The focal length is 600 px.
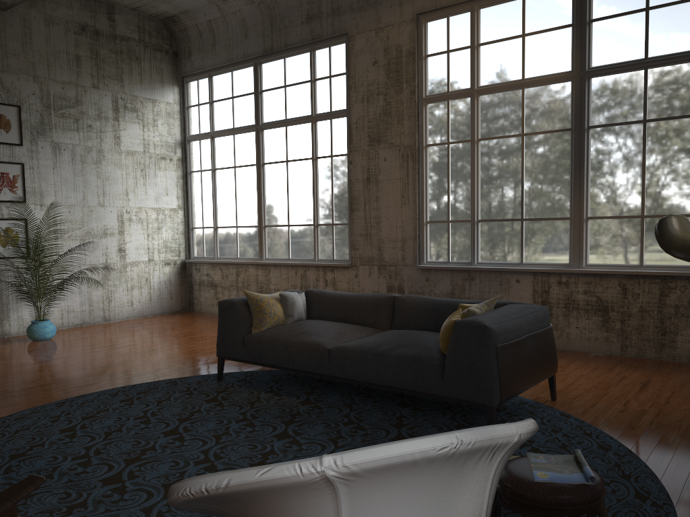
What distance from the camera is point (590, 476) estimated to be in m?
2.36

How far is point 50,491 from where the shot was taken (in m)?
3.43

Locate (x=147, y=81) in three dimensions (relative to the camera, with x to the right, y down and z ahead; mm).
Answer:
(-3451, -3446, 10458)

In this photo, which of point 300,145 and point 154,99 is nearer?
point 300,145

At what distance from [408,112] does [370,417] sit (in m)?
4.88

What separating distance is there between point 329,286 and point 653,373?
4.73 meters

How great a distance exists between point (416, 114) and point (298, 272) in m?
3.11

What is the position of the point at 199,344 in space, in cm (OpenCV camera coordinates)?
(-193, 88, 792)

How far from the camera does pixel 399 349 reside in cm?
468

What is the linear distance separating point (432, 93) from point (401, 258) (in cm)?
227

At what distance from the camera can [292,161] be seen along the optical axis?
957 centimetres

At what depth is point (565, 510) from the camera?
226 cm

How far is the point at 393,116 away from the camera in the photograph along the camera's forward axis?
8315 mm

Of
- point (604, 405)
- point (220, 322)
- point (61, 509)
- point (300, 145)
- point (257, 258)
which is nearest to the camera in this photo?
point (61, 509)

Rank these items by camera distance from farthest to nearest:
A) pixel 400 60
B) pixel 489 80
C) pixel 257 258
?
pixel 257 258
pixel 400 60
pixel 489 80

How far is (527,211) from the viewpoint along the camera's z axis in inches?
290

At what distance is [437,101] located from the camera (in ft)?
26.2

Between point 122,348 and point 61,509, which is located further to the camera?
point 122,348

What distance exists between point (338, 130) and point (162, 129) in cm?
366

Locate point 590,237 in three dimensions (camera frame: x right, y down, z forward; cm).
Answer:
(285, -46, 694)

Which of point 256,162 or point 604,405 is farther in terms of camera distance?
point 256,162

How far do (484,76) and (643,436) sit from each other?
500 centimetres

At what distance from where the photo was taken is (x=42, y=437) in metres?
4.35
